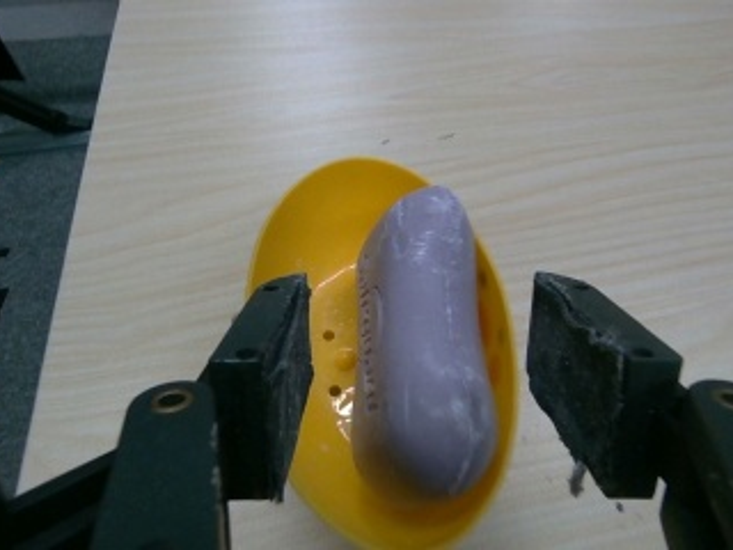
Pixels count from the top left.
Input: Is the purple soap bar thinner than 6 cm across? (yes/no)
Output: Yes.
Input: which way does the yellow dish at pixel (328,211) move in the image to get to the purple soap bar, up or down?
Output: down
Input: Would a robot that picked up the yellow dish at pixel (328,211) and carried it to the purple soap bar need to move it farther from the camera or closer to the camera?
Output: closer
